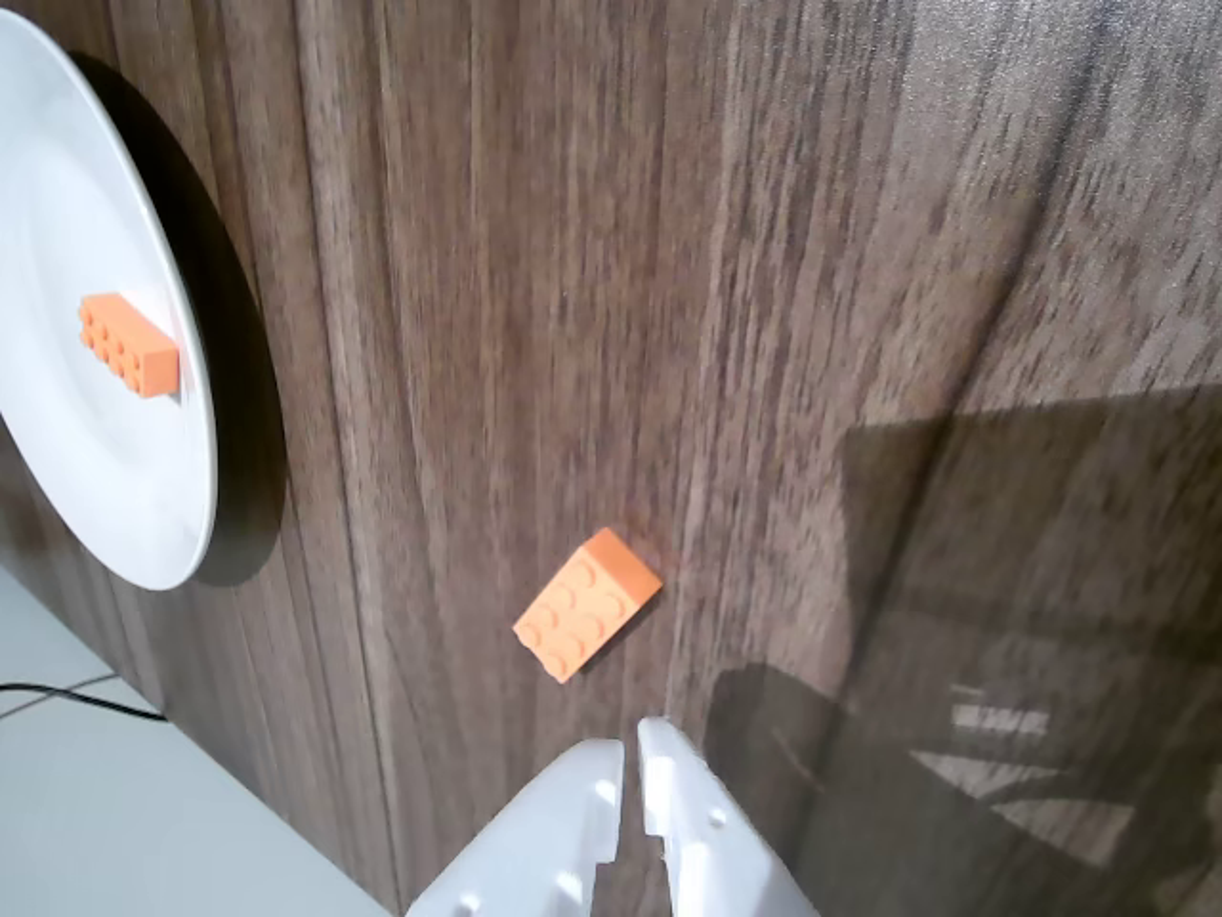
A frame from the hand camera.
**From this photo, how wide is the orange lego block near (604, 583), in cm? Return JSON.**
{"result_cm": 1.6}

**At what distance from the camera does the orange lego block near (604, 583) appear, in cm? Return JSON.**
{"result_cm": 12.8}

